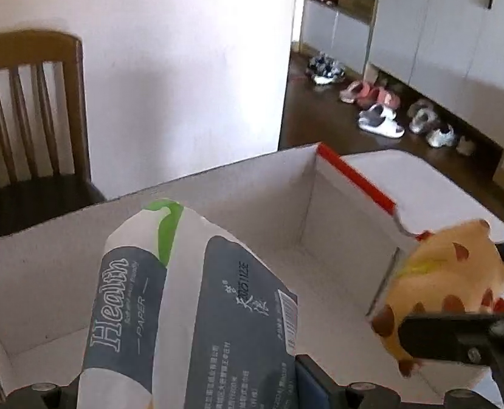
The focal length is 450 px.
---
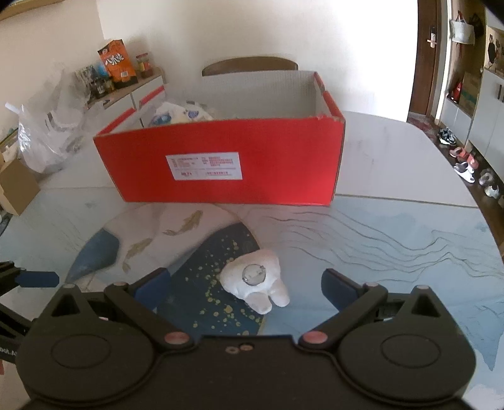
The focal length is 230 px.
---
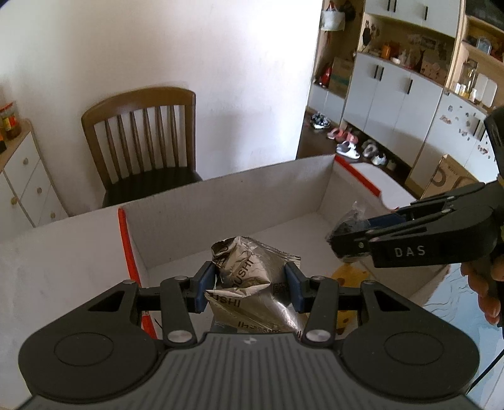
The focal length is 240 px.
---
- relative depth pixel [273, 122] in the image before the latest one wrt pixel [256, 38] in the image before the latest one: -66.5cm
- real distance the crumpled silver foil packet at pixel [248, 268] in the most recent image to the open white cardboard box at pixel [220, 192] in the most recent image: 13.4cm
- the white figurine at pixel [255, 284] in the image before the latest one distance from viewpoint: 17.9cm
